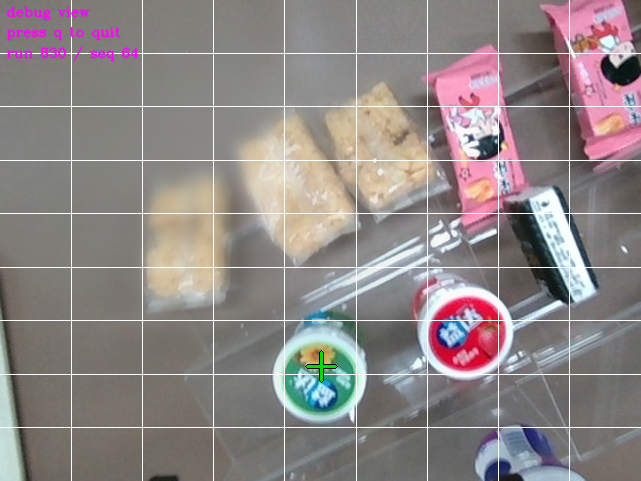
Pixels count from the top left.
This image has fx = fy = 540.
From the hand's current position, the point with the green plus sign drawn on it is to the left.
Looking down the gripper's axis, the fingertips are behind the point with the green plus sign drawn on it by 15.8 cm.
